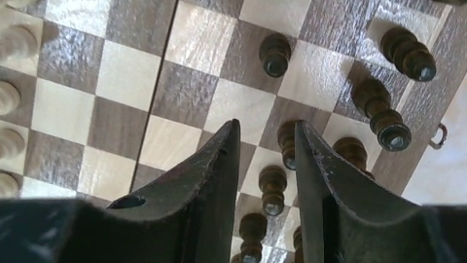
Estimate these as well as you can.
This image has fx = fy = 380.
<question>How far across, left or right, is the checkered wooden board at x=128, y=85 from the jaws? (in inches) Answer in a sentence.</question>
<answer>In the left-right direction, the checkered wooden board at x=128, y=85 is displaced from the claw by 2.8 in left.</answer>
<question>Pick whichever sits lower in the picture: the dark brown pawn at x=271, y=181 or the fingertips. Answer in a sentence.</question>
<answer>The dark brown pawn at x=271, y=181 is lower in the picture.</answer>
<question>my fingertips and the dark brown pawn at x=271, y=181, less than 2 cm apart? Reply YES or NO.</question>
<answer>NO</answer>
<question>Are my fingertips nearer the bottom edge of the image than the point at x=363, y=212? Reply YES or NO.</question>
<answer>NO.</answer>
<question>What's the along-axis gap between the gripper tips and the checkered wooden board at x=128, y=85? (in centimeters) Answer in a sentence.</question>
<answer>The remaining forward travel before the fingers are even with the checkered wooden board at x=128, y=85 is 3.9 cm.</answer>
